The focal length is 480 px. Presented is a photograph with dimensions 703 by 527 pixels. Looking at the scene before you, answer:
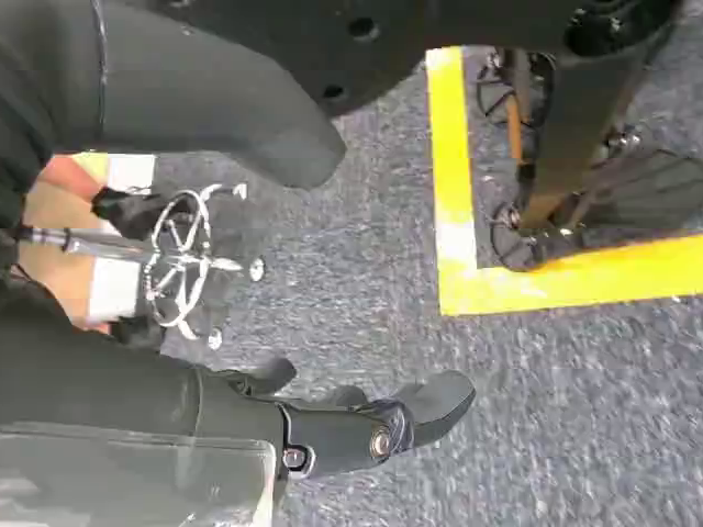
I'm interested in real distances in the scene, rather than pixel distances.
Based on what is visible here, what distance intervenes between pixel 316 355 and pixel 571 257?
0.517 m

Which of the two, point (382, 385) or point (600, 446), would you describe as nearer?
point (600, 446)

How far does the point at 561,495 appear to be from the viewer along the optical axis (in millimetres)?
626

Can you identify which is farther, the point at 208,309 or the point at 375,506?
the point at 208,309

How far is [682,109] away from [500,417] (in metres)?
0.478

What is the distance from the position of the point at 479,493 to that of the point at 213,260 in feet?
2.739

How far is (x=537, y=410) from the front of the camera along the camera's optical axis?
2.190 ft

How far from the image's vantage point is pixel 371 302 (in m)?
0.893

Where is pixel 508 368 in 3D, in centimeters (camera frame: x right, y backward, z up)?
(23.2, -70.5, -15.6)

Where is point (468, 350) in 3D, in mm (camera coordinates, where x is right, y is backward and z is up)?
(184, -751, -138)

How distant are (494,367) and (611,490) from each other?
0.210 metres

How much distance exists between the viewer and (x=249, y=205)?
1.179 m

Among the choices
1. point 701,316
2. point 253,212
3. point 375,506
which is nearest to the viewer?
point 701,316

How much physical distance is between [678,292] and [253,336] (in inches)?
32.25

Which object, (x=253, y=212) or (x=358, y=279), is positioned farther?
(x=253, y=212)

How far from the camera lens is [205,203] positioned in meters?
1.304

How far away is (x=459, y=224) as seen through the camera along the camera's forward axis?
797mm

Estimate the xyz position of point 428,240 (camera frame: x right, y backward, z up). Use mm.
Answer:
(134, -832, 39)

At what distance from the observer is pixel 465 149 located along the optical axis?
809mm

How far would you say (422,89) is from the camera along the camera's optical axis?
2.920 ft

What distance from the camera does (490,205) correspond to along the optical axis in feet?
2.519

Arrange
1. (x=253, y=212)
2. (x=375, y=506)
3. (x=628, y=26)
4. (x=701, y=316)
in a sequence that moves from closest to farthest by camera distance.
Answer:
(x=628, y=26)
(x=701, y=316)
(x=375, y=506)
(x=253, y=212)

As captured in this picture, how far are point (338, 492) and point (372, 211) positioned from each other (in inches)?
20.77
